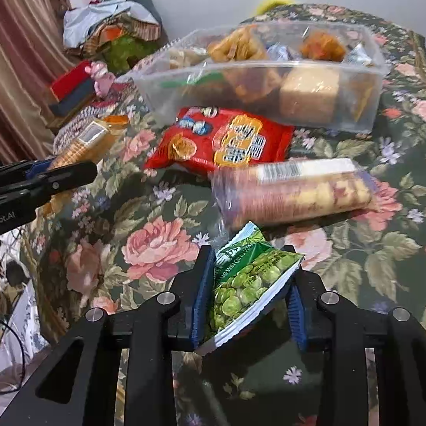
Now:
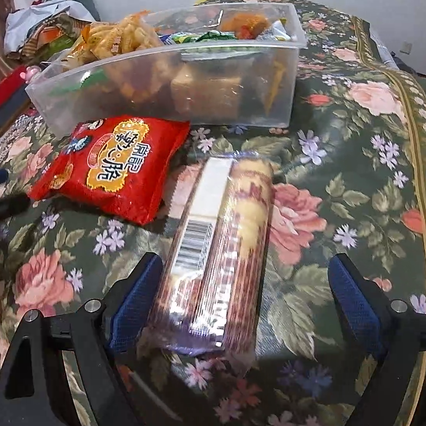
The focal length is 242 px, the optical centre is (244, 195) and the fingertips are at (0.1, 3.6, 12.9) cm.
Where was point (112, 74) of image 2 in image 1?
[227, 76]
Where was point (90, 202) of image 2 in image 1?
[215, 178]
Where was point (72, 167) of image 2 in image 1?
[195, 147]
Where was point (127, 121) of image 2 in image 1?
[241, 116]
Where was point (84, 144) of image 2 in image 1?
[205, 130]
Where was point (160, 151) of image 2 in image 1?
[273, 144]
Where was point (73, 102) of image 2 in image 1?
[178, 95]
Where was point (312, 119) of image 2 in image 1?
[388, 128]
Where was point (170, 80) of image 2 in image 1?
[279, 87]
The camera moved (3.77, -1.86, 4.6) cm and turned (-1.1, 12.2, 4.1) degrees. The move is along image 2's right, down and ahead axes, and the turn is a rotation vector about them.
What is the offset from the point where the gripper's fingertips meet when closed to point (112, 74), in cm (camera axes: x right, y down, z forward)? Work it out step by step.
Same point in image 1: (227, 76)
Lens distortion: too large to triangulate
Depth by eye ≈ 14.5 cm
Right of the camera ≈ -10.0 cm
Down from the camera ≈ -9.1 cm
From the fingertips = (right, down, depth) - fingertips = (-10.0, -9.1, 14.5) - (0.1, 3.6, 12.9) = (-10.1, -12.7, 1.6) cm
Between the fingers? no
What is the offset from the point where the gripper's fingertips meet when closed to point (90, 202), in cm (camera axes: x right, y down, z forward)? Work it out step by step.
Same point in image 1: (215, 178)
Lens distortion: too large to triangulate
Depth by eye ≈ 13.5 cm
Right of the camera ≈ -10.1 cm
Down from the camera ≈ 0.4 cm
From the fingertips = (right, down, depth) - fingertips = (-10.1, 0.4, 13.5) - (0.1, 3.6, 12.9) = (-10.2, -3.2, 0.6) cm
Between the fingers? no
